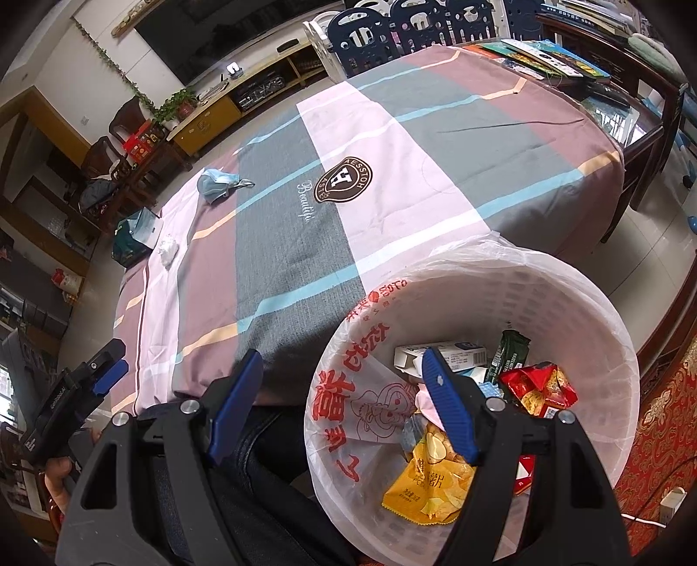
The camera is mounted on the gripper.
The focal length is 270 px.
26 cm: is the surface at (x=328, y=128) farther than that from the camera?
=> yes
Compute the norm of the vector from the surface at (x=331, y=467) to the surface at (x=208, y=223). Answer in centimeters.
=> 41.9 cm
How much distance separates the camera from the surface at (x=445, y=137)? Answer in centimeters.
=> 29.3 cm
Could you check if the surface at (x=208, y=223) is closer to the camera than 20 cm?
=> no
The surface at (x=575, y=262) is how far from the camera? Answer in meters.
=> 0.287 m
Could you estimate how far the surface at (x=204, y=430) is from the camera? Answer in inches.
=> 2.6 in
